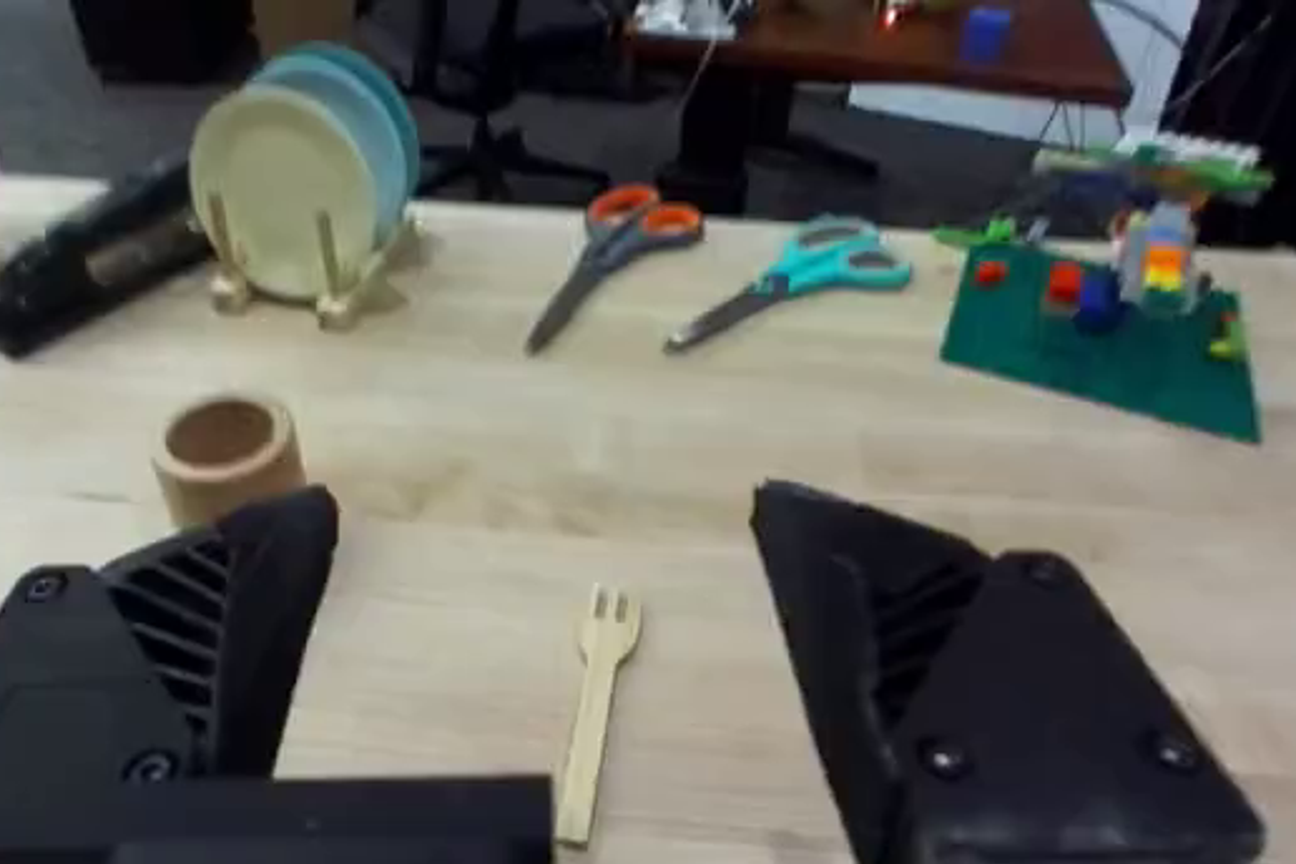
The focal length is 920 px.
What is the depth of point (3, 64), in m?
3.192
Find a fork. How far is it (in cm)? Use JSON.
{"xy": [609, 639], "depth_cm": 37.0}
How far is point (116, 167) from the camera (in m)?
2.607
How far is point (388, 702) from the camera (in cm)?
35.2
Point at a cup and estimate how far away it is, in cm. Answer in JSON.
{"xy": [257, 465], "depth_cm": 36.5}
